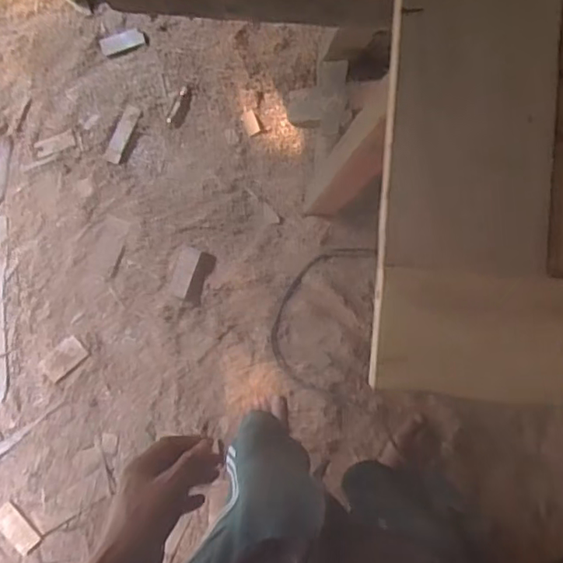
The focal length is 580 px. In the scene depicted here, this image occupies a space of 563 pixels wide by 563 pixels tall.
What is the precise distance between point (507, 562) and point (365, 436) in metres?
0.365

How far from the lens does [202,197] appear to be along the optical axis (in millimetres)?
1185

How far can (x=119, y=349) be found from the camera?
1.228 metres

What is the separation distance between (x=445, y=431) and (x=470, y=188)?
871 mm

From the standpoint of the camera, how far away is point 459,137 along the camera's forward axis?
1.485ft

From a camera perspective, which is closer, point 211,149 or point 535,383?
point 535,383

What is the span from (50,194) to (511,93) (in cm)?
97.4

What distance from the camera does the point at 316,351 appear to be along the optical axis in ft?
3.986

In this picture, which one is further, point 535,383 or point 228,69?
point 228,69

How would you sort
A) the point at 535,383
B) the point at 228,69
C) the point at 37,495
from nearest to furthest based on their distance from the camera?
the point at 535,383 < the point at 228,69 < the point at 37,495

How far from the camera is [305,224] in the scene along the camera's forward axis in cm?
119.5

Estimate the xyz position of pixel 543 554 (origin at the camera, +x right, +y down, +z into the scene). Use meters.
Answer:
(0.520, 0.541, 1.145)

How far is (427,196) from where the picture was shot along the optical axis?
45.6cm

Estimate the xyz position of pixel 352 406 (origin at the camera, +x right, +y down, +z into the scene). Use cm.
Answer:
(14.9, 26.2, 120.9)

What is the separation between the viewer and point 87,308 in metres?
1.198

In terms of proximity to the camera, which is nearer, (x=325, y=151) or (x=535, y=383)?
(x=535, y=383)

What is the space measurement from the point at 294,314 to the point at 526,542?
0.647 m

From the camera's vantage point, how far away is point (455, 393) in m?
0.459

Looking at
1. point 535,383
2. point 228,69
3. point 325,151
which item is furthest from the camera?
point 228,69

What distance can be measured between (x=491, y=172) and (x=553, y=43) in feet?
0.376

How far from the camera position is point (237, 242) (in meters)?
1.201

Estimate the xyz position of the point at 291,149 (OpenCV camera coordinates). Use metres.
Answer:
(0.021, -0.265, 1.159)

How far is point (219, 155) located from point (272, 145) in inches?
4.32
